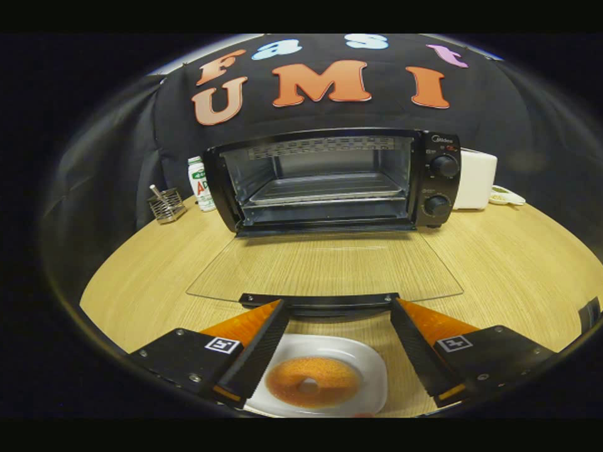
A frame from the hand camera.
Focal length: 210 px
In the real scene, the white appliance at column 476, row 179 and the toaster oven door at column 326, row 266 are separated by 0.36 metres, point to point.
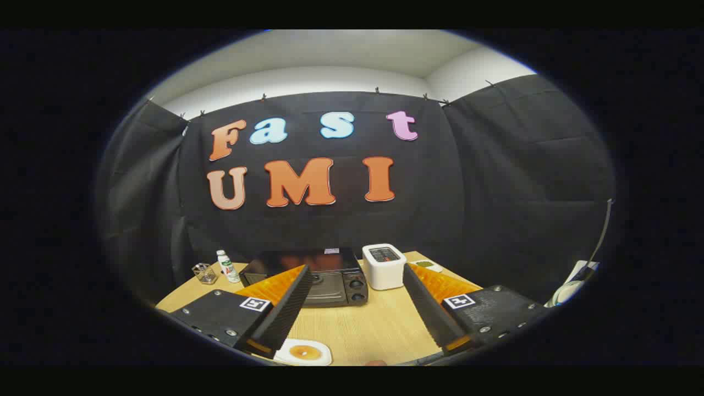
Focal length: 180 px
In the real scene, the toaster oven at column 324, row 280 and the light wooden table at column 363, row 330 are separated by 0.20 metres, point to point.
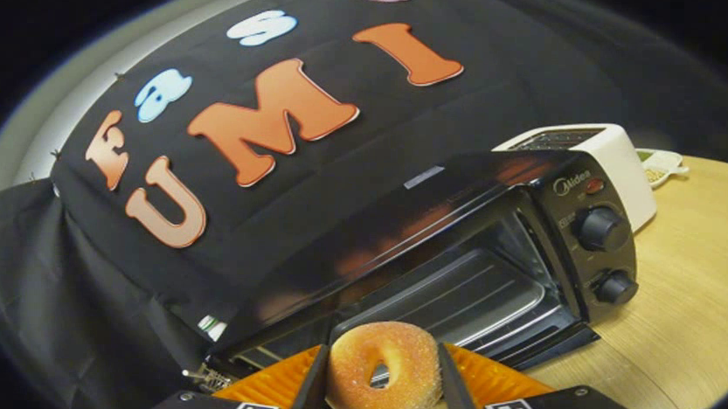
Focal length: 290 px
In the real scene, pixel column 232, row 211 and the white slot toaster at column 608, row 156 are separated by 0.80 metres, point to point.
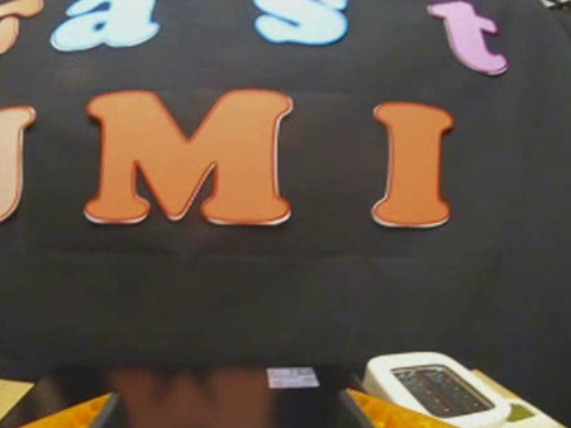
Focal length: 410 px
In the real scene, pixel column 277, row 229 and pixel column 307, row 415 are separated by 0.44 metres, point to point.
